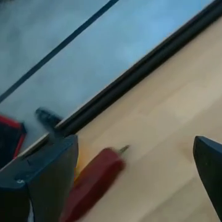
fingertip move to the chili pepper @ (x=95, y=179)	left by 36 mm, down by 110 mm, forward by 113 mm
